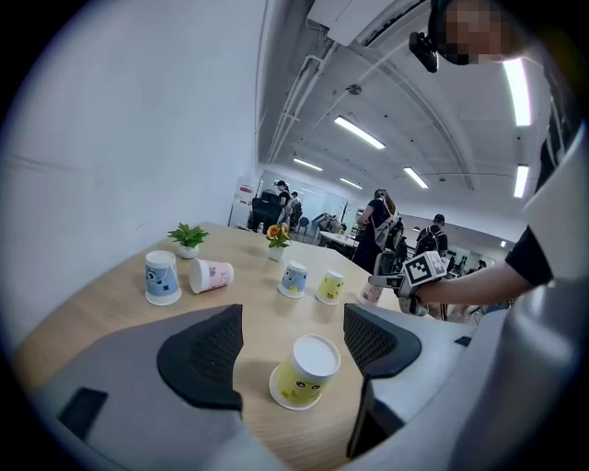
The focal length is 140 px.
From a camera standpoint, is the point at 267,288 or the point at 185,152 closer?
the point at 267,288

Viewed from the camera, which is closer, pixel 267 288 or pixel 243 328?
pixel 243 328

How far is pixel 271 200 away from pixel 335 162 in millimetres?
4214

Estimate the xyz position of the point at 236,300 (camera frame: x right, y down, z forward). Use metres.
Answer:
(-0.128, 0.141, 0.277)

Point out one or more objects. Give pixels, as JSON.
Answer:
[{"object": "upside-down yellow cup", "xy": [304, 371]}]

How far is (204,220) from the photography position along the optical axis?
3.169 ft

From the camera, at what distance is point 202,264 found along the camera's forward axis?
241 mm

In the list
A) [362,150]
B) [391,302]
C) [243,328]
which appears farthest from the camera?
[362,150]

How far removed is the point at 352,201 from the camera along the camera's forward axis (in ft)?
16.997

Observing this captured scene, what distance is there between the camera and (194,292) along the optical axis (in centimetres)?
24.6

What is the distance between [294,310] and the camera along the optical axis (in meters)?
0.300

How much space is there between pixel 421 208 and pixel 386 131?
9.540ft

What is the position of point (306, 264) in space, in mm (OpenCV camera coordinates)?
(54, 127, 618)

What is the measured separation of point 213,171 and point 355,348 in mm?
1177

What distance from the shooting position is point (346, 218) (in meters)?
5.192

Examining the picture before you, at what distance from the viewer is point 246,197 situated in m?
2.150

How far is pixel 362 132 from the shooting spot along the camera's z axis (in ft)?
7.182

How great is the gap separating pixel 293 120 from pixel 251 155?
1.153 meters
